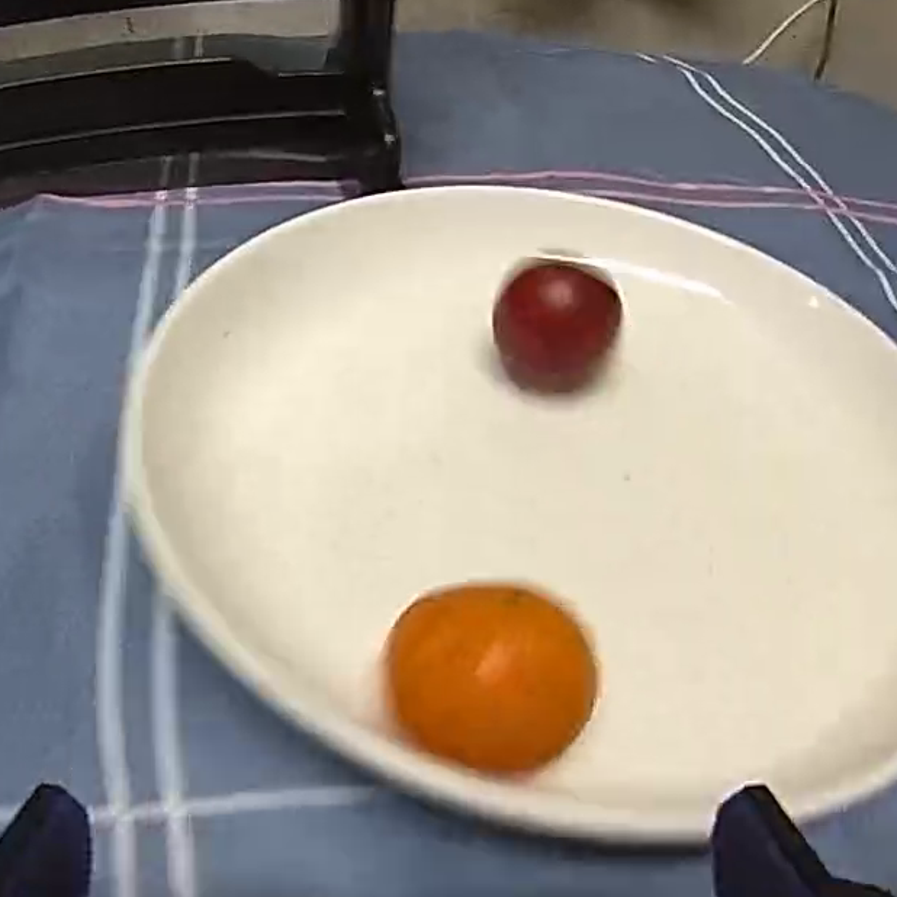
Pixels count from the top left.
> To bring the mandarin over to the red plum, does the robot need to move it down or up in the image?
[1] down
[2] up
[2]
> With respect to the camera, is the mandarin moved farther or closer when it's brought to the red plum?
[1] farther
[2] closer
[1]
> is the red plum too wide for a gripper opening of 8 centimeters?
[1] Yes
[2] No
[2]
